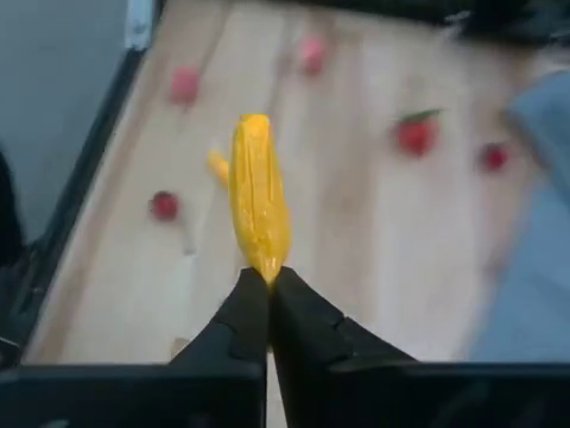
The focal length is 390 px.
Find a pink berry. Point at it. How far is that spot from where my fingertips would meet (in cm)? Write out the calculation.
Where the fingertips would meet: at (266, 281), depth ≈ 10.9 cm
Pink berry: at (184, 83), depth ≈ 35.4 cm
Forward = object depth − fingertip depth = 35.4 − 10.9 = 24.5 cm
Right of the fingertips ≈ -5.1 cm
Down from the fingertips ≈ -14.0 cm
Distance = √(forward² + right² + down²) = √(24.5² + (-5.1)² + (-14.0)²) = 28.7 cm
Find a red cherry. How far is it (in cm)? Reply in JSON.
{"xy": [163, 203], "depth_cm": 29.7}
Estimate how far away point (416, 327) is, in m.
0.278
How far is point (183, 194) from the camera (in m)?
0.319
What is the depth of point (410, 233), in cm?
31.2
